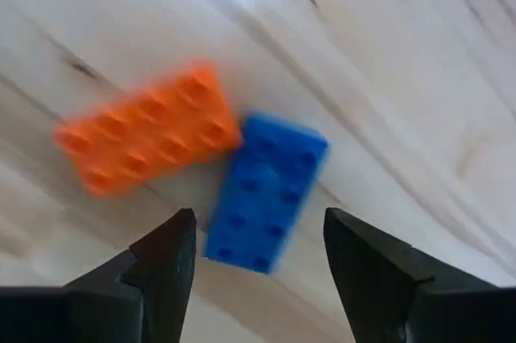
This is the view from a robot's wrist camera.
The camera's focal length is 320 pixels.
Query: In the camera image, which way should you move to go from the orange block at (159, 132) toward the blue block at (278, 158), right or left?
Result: Right
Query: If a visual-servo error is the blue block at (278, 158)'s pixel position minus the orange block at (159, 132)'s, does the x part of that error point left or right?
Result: Right
